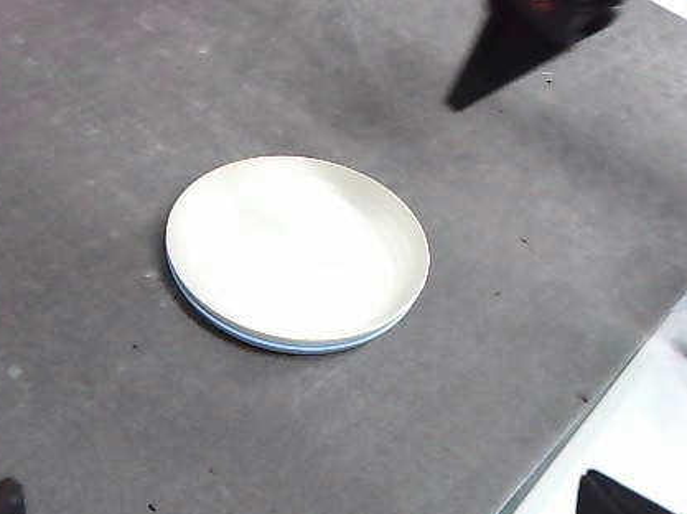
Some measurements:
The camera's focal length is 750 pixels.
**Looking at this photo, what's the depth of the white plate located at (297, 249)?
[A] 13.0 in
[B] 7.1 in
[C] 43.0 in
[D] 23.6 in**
D

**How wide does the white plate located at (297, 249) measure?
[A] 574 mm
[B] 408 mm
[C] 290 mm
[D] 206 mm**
D

